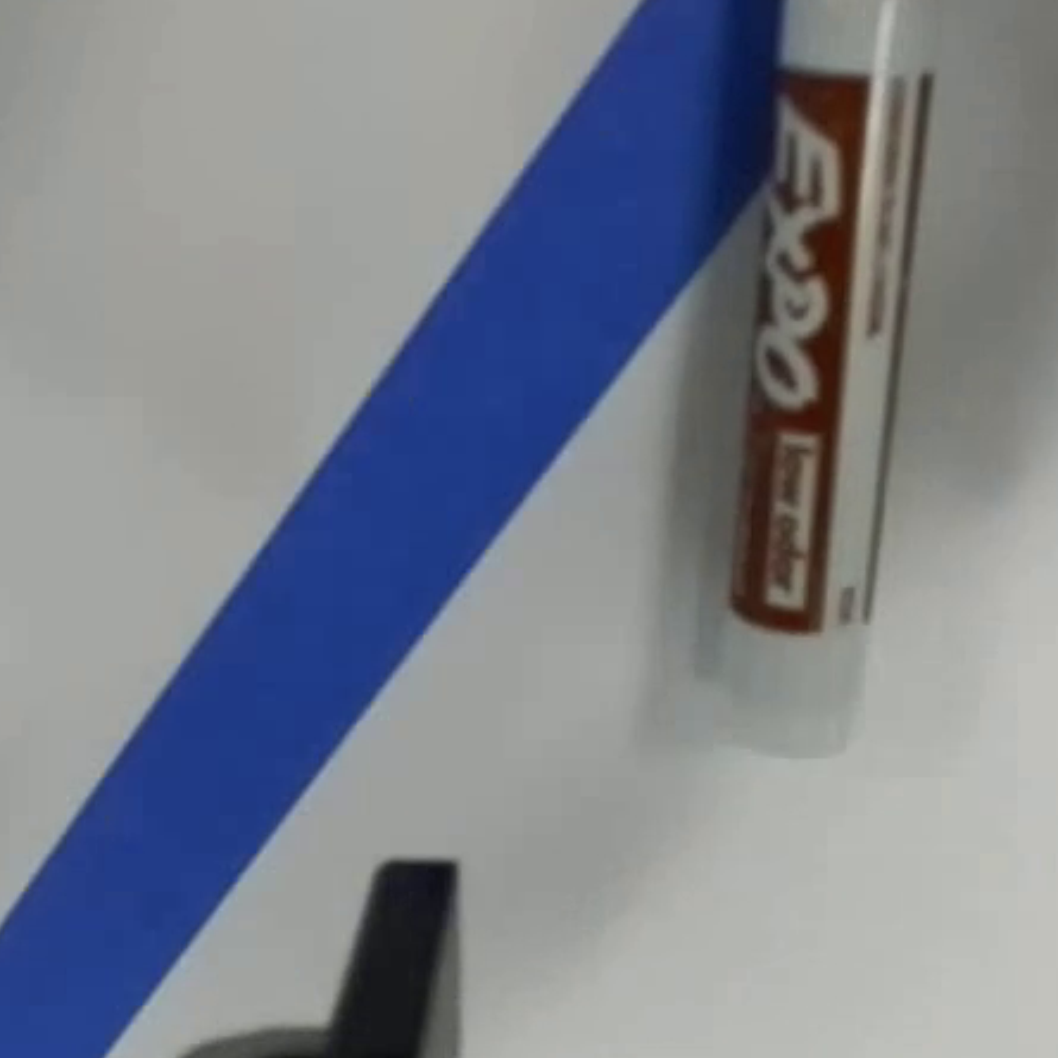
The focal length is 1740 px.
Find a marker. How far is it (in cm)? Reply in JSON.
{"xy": [852, 105], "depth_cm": 19.9}
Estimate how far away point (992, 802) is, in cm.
25.0
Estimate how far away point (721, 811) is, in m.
0.250
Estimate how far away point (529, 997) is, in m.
0.263
